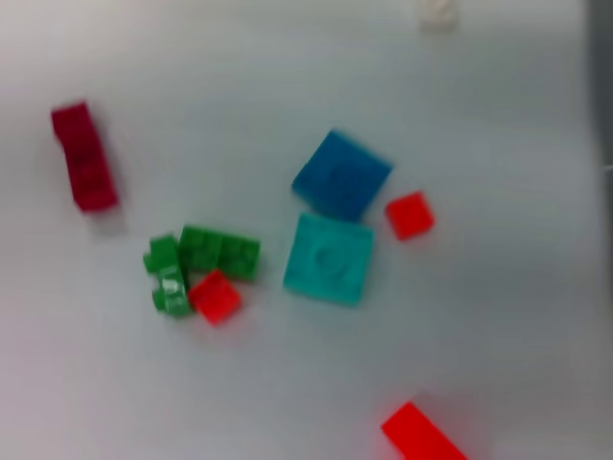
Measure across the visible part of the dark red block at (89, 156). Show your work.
Physical span ≈ 1.5 cm
Edge pixels: (67, 163), (103, 153)
Span in the image = √((103 - 67)² + (163 - 153)²) = 37 px
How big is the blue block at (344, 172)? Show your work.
Physical span ≈ 3.5 cm
Edge pixels: (319, 211), (361, 147)
Span in the image = √((361 - 319)² + (211 - 147)²) = 77 px
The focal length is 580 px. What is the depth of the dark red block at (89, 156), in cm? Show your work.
Distance = focal length · physical span / span in the image = 580 · 1.5 / 37 = 23.5 cm
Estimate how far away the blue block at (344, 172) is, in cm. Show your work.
Distance = focal length · physical span / span in the image = 580 · 3.5 / 77 = 26.4 cm
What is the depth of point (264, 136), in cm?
26.0
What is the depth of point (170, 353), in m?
0.228
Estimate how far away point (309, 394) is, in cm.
22.6
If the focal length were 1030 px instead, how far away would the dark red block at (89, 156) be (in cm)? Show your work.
Distance = focal length · physical span / span in the image = 1030 · 1.5 / 37 = 41.8 cm
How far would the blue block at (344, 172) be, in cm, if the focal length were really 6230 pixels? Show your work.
Distance = focal length · physical span / span in the image = 6230 · 3.5 / 77 = 283.2 cm
